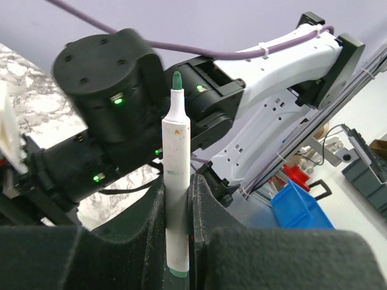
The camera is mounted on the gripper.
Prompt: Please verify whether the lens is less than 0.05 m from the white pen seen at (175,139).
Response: no

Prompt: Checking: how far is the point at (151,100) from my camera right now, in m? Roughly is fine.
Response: 0.21 m

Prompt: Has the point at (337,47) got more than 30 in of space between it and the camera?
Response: no

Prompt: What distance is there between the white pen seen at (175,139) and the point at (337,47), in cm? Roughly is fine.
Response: 31 cm

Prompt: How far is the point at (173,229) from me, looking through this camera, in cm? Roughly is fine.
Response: 12 cm

